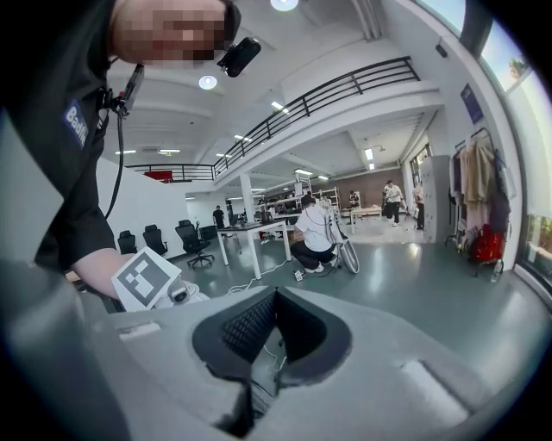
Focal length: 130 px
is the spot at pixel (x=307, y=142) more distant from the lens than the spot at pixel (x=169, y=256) no
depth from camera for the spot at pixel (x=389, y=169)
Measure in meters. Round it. 4.7
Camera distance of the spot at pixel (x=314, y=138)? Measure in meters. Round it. 2.5
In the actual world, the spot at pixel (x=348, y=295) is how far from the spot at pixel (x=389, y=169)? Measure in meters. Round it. 6.5
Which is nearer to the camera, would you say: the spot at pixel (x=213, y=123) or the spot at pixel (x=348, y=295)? spot at pixel (x=348, y=295)
